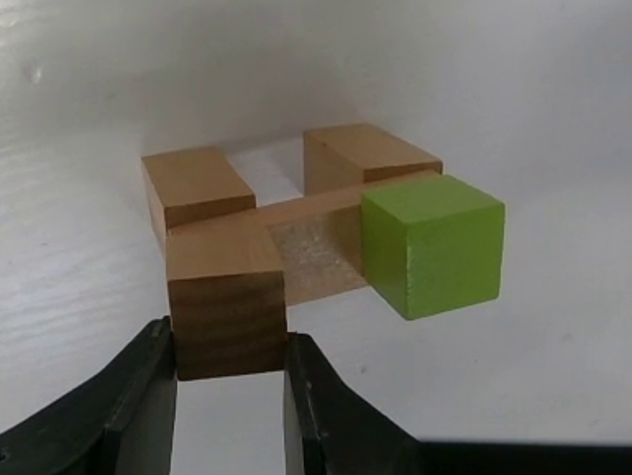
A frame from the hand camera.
[request] In this picture, how far from the camera is the surface at (263,163)?
[reply] 8.6 inches
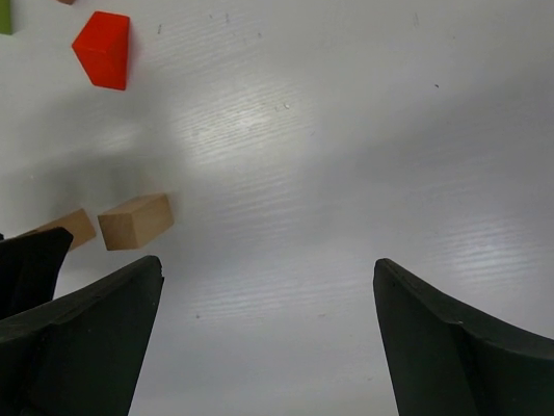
[request] In this picture, how far from the camera is the surface at (42,117)?
[reply] 11.9 inches
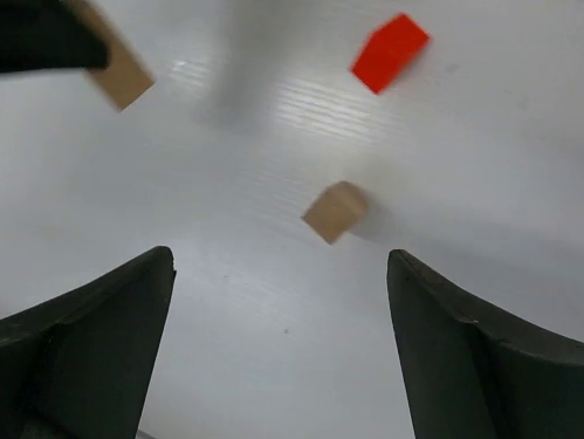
[request] In this picture, how far from the camera is the surface at (207,2)?
[reply] 12.4 inches
